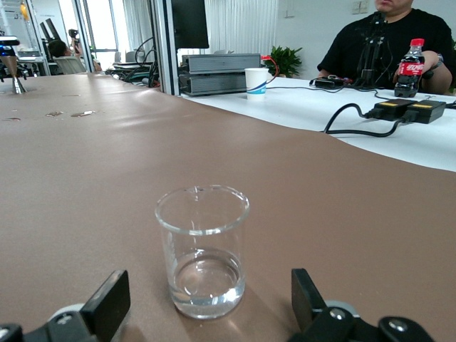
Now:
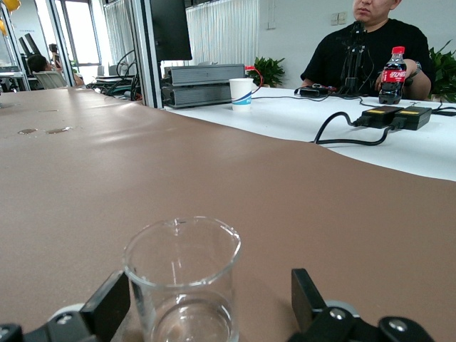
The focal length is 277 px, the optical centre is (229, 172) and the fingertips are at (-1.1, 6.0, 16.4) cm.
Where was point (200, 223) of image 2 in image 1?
[216, 191]
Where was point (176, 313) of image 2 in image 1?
[193, 266]
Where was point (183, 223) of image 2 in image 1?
[202, 190]
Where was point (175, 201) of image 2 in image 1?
[191, 181]
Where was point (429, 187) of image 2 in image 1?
[432, 178]
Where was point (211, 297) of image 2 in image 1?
[223, 254]
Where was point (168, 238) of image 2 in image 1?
[190, 202]
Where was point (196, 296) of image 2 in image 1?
[210, 252]
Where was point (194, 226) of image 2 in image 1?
[210, 193]
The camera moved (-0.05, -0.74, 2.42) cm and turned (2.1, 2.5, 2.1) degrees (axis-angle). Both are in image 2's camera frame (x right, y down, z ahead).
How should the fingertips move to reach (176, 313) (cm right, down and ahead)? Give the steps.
In image 1: (193, 266)
Lens distortion: small
Without the rotation = (193, 266) rotated by (-2.1, -2.5, -2.1) degrees = (184, 280)
Parallax in y = 280 - 313 = -33 px
Pixels from centre = 280 - 172 = 108 px
Depth = (focal length * move down - pixels from centre * move ahead) / parallax = (277 * (-0.74) - 108 * 2.42) / (-33) = (-204.98 - 261.36) / (-33) = -466.34 / (-33) = 14.1 cm
Right of the camera = (x - centre x) * depth / focal length = (176 - 229) * 14.1 / 277 = -2.7 cm
Down from the camera = (y - centre y) * depth / focal length = (313 - 172) * 14.1 / 277 = 7.2 cm
From the fingertips = (right, down, depth) - fingertips = (-2.7, 7.2, 14.1) - (-1.1, 6.0, 16.4) = (-1.6, 1.2, -2.3) cm
If I closed now, would that point be between the fingertips? maybe
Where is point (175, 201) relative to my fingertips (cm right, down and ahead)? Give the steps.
In image 1: (191, 181)
Lens distortion: small
Without the rotation = (191, 181) rotated by (-2.1, -2.5, -2.1) degrees = (179, 193)
Parallax in y = 193 - 201 = -8 px, too small to triangulate
Depth by eye ≈ 27.5 cm
Right of the camera = (x - centre x) * depth / focal length = (175 - 229) * 27.5 / 277 = -5.4 cm
Down from the camera = (y - centre y) * depth / focal length = (201 - 172) * 27.5 / 277 = 2.9 cm
From the fingertips = (right, down, depth) - fingertips = (-5.4, 2.9, 27.5) - (-1.1, 6.0, 16.4) = (-4.3, -3.1, 11.1) cm
If I closed now, would that point be between the fingertips? no
